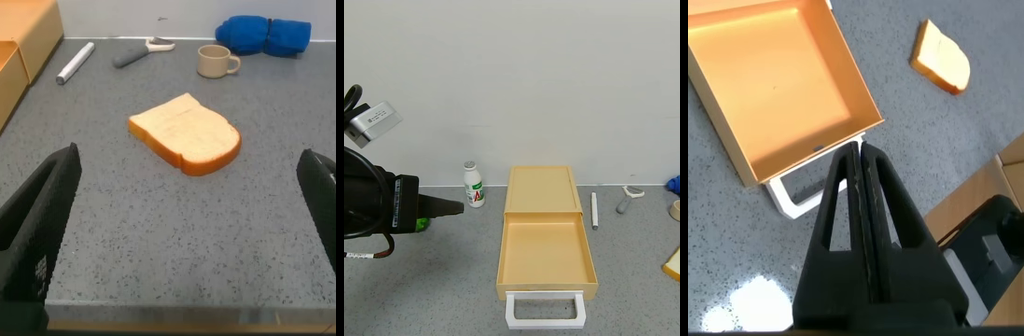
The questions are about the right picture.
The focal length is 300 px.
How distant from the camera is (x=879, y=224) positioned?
9.0 centimetres

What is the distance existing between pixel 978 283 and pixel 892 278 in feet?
1.885

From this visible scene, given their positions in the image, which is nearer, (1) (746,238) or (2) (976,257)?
(1) (746,238)

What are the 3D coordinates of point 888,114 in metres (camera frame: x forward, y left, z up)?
(0.503, -0.052, 0.089)

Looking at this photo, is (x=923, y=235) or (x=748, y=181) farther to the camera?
(x=748, y=181)

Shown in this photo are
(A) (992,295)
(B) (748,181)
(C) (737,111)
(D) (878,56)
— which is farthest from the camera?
(A) (992,295)

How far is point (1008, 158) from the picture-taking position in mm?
1885

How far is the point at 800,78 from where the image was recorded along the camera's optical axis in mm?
423

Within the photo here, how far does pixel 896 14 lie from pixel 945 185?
1.070 feet

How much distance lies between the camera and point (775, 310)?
35.1cm

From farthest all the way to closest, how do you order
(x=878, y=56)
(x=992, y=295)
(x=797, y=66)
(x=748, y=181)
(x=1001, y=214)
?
(x=1001, y=214)
(x=992, y=295)
(x=878, y=56)
(x=797, y=66)
(x=748, y=181)

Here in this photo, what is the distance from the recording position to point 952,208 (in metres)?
0.642

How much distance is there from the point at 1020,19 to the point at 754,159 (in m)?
0.814

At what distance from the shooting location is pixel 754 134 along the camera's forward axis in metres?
0.374

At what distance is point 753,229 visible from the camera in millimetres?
353

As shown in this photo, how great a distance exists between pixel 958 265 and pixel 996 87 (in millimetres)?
404

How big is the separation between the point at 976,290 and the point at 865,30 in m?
0.504

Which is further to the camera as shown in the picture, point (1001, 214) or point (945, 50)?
point (1001, 214)

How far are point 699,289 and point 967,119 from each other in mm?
545

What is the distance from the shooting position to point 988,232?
0.613 meters

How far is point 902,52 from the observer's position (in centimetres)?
55.2

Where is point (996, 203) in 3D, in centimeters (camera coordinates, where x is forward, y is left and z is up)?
(65.1, -29.2, -7.3)

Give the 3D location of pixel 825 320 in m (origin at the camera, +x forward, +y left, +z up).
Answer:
(0.067, 0.007, -0.034)
